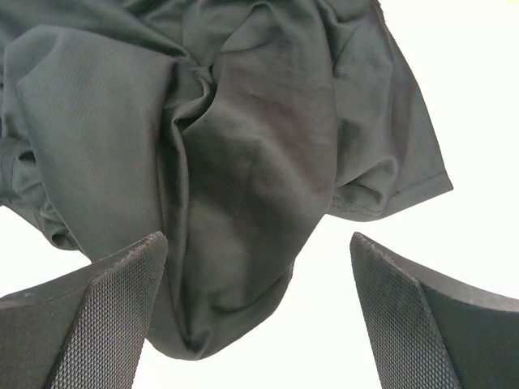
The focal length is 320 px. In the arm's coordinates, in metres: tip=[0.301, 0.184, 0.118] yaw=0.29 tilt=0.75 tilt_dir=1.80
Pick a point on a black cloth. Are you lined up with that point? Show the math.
Black cloth: pixel (216, 125)
Spot straight below the gripper: (253, 219)
Error right in the image ≈ -0.021 m
Error up in the image ≈ 0.056 m
Image right, in the arm's axes = (cos(yaw), sin(yaw)) = (cos(0.29), sin(0.29)) = (0.958, 0.286)
Image up, in the arm's axes = (-sin(yaw), cos(yaw)) = (-0.286, 0.958)
Move = error right × image right + error up × image up = -0.021 × (0.958, 0.286) + 0.056 × (-0.286, 0.958) = (-0.036, 0.048) m
New position = tip + move = (0.301, 0.184) + (-0.036, 0.048) = (0.265, 0.232) m
Length of the move = √((-0.036)² + 0.048²) = 0.060 m
Lined up (within 0.02 m)? 0.060 ≥ 0.02, so no
